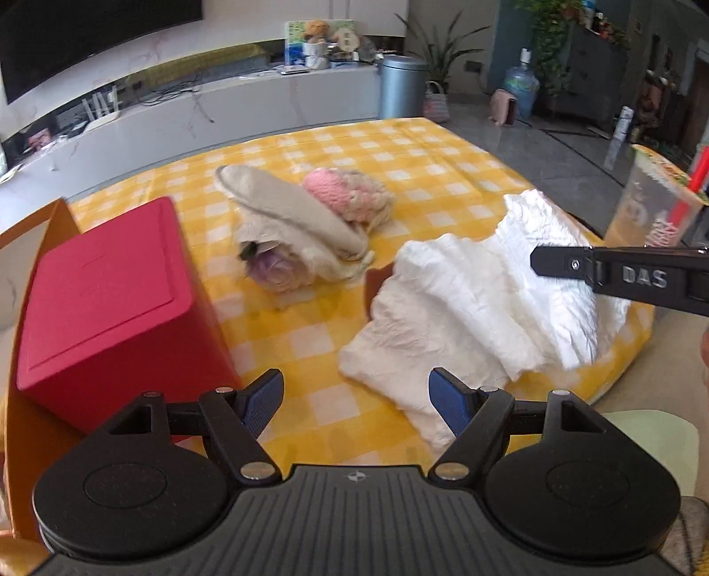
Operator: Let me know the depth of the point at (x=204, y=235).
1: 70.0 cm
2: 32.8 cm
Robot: 2
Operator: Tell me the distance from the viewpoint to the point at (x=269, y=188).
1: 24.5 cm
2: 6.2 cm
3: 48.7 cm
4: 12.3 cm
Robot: 1
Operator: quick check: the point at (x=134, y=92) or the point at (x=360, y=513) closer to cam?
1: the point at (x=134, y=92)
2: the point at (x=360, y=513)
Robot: 2
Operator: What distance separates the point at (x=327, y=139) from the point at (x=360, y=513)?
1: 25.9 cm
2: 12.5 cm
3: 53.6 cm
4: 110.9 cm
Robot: 3
